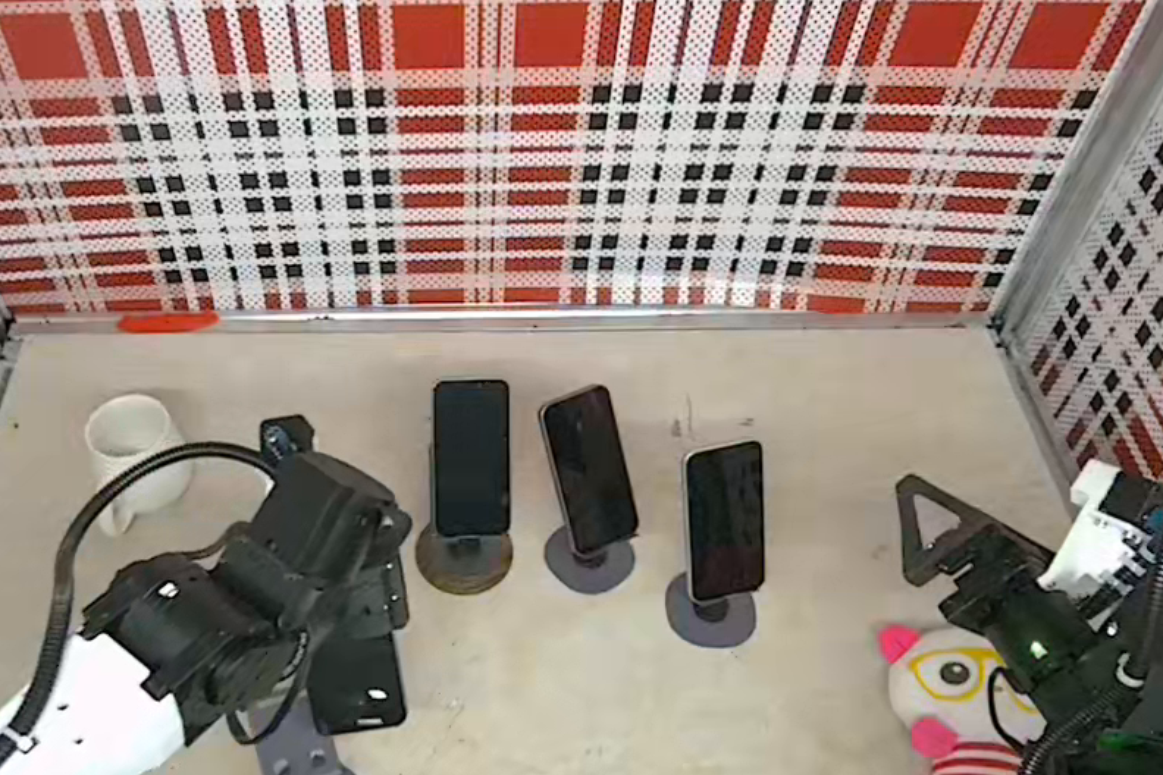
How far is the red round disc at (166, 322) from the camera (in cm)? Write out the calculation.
Actual size ≈ 12.5 cm
Edge pixels: (113, 322), (220, 322)
Apparent size = 220 - 113 = 107 px
Focal length ≈ 1080 px
Distance from the camera = focal length · actual size / apparent size = 1080 · 12.5 / 107 = 126.2 cm
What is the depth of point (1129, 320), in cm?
106.9
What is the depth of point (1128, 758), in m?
0.62
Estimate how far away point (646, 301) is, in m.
1.27
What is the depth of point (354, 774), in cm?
89.8
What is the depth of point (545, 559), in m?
1.03
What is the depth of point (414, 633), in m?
0.98
